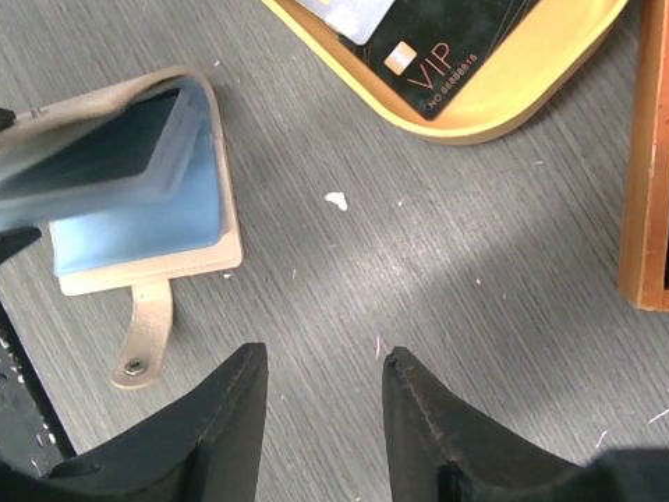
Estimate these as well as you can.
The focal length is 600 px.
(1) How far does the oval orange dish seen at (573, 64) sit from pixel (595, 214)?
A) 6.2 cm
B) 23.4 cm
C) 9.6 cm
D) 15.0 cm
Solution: A
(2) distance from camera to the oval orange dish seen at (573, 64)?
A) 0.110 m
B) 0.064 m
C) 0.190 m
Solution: C
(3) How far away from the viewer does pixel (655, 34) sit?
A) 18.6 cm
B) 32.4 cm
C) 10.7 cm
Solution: A
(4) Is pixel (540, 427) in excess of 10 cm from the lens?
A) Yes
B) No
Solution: A
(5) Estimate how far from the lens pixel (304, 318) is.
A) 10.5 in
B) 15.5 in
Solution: A
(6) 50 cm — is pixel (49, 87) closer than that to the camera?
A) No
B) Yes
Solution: B
